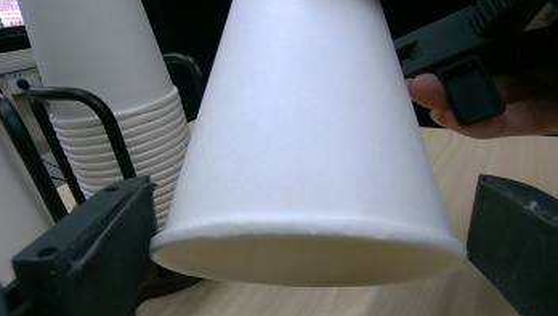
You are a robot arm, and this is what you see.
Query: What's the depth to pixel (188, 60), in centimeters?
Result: 22.2 centimeters.
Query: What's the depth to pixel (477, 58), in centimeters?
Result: 13.0 centimeters.
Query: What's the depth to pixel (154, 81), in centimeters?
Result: 19.9 centimeters.
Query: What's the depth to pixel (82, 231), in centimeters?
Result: 7.3 centimeters.
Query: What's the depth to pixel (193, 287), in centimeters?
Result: 21.6 centimeters.
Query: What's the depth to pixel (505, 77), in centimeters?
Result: 14.2 centimeters.
